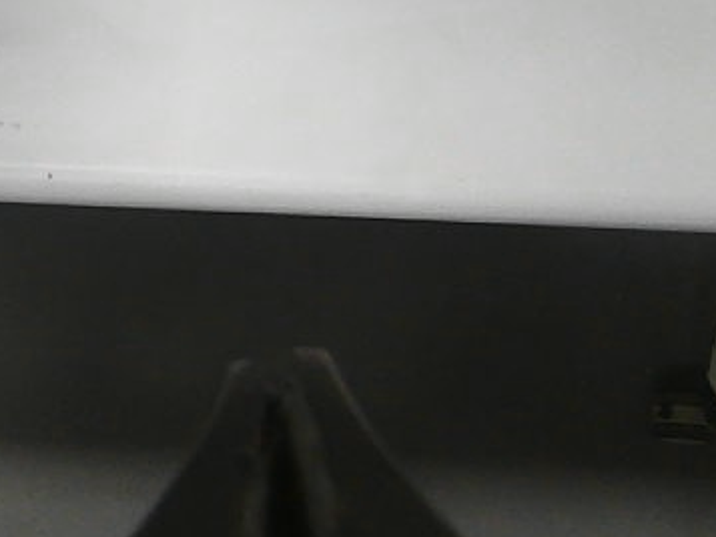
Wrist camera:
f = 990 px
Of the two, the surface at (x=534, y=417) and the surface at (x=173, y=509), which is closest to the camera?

surface at (x=173, y=509)

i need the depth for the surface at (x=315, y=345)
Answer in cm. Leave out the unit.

103.7

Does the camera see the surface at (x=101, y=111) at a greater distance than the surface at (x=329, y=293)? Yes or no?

No.

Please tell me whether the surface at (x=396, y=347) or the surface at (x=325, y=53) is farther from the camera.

surface at (x=396, y=347)

